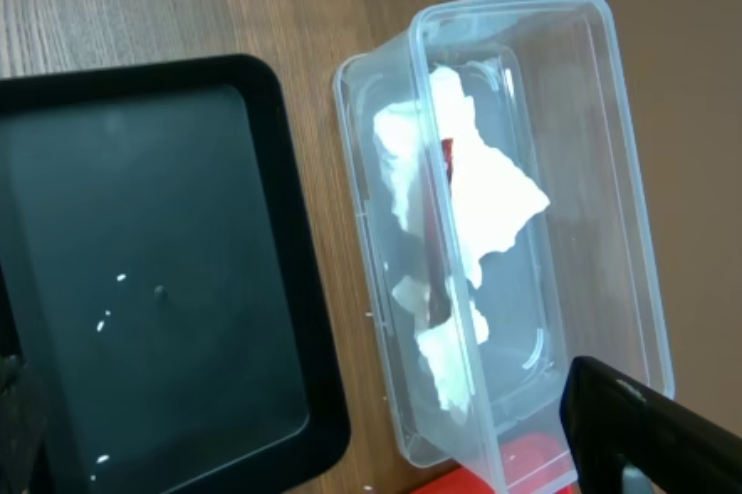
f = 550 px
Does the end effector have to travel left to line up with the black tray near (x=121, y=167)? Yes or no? Yes
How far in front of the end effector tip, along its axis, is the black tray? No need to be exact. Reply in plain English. Looks like 24 centimeters.
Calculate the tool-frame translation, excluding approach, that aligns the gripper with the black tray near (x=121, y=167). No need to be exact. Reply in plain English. You'd move 11 centimeters to the left and 6 centimeters down.
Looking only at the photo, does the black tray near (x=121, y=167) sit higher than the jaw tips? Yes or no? Yes.
